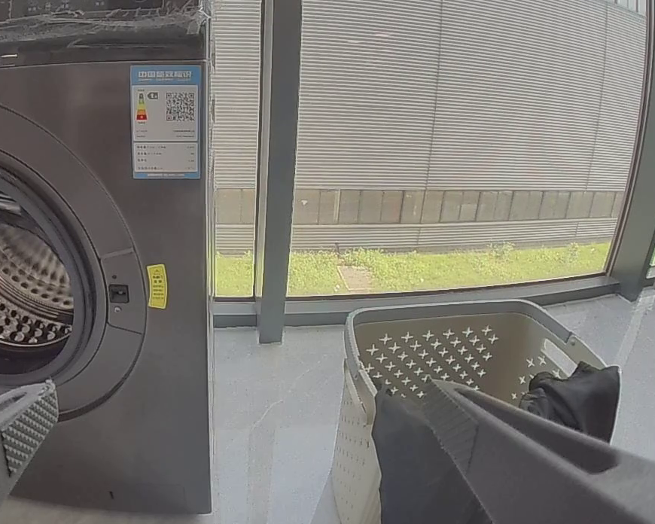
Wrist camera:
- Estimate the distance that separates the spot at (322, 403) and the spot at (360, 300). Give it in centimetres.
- distance from the spot at (322, 403) to the spot at (360, 300) is roughly 40.9 centimetres
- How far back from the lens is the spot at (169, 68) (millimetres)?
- The spot at (169, 68) lies at roughly 312 millimetres from the camera.
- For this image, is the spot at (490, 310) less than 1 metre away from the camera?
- Yes
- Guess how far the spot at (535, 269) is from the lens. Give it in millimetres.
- The depth of the spot at (535, 269) is 1466 millimetres.
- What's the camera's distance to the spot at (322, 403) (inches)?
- Measured from the camera, the spot at (322, 403) is 37.6 inches away.
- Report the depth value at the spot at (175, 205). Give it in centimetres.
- The distance between the lens and the spot at (175, 205) is 37.3 centimetres.
